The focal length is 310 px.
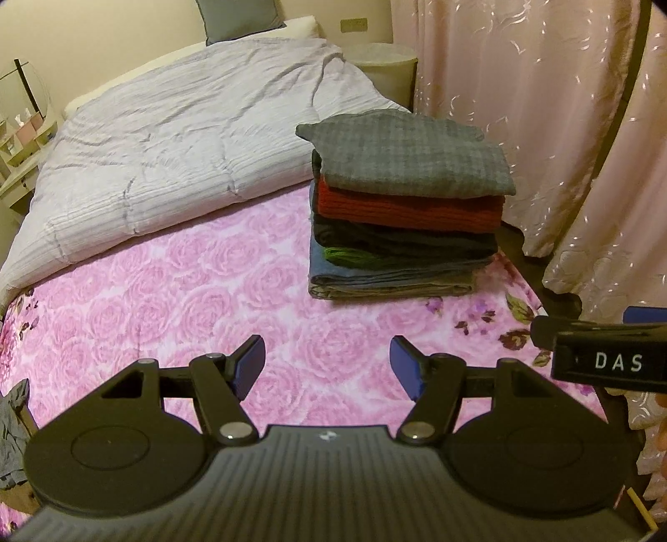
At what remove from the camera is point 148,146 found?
0.88 metres

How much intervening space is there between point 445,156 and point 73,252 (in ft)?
3.10

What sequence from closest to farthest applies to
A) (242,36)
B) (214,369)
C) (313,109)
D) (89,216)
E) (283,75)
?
(214,369)
(89,216)
(313,109)
(283,75)
(242,36)

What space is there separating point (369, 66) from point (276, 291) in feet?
4.74

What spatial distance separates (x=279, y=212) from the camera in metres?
0.73

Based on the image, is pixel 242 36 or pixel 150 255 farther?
pixel 242 36

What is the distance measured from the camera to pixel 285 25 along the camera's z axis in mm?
1359

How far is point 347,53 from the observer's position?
1.55 metres

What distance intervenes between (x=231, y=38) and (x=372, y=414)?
176.9cm

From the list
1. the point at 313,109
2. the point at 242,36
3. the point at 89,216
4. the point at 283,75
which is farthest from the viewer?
the point at 242,36

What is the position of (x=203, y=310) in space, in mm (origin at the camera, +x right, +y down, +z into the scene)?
(-254, 89, 588)

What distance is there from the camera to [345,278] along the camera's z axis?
497 millimetres

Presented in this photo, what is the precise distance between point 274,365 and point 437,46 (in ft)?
5.41

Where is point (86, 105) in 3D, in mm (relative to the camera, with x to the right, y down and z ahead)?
(-1140, -752, 972)

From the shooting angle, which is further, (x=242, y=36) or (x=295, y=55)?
(x=242, y=36)

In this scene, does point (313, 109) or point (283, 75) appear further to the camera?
point (283, 75)

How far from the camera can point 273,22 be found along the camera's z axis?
1311 mm

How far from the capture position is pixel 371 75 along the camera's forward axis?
1.48m

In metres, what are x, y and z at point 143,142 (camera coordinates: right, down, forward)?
(-0.662, -0.441, 0.903)

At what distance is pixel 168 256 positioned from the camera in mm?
688

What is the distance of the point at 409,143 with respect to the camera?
414 mm

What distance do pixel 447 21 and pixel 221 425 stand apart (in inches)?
69.18

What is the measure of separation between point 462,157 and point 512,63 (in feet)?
3.17
